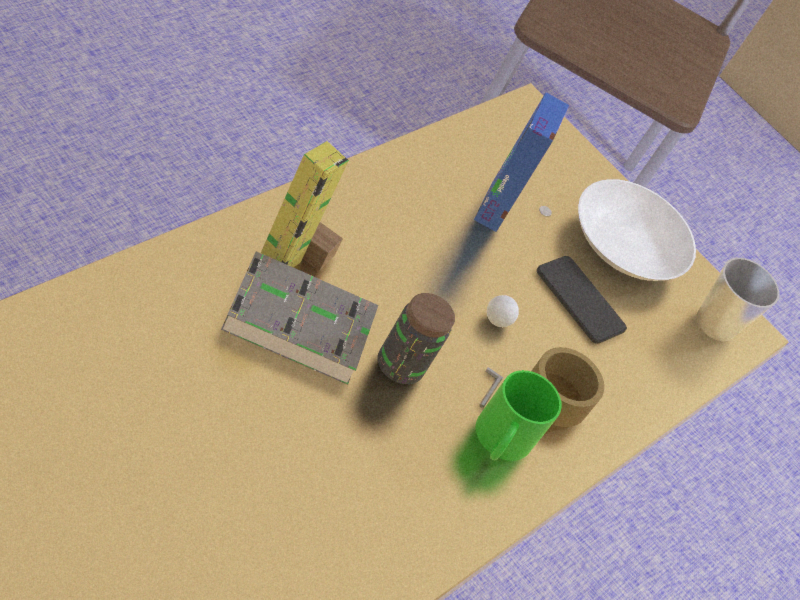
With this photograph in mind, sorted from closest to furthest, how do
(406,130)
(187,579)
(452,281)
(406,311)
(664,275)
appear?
(187,579)
(406,311)
(452,281)
(664,275)
(406,130)

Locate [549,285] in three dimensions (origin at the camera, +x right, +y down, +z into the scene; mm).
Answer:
(209, -20, 1960)

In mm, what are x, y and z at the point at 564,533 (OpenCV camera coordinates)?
(322, 457, 2740)

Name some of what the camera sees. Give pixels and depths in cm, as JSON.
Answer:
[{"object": "bowl", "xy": [636, 230], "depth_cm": 210.4}, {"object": "mug", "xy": [511, 427], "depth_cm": 168.1}]

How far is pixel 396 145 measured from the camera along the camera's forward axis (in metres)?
2.036

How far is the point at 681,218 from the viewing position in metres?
2.101

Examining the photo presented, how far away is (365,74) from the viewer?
3390 mm

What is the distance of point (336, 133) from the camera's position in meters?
3.222

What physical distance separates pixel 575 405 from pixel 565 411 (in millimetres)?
17

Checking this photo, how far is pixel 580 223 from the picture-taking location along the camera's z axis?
2.021m

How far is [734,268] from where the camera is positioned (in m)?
2.007

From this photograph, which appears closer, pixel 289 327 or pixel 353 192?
pixel 289 327

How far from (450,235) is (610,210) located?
11.34 inches

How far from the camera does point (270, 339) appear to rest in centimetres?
170.5

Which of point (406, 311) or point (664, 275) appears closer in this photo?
point (406, 311)

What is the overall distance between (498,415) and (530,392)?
0.236ft

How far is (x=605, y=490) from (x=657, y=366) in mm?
950

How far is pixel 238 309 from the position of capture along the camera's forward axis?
1701mm
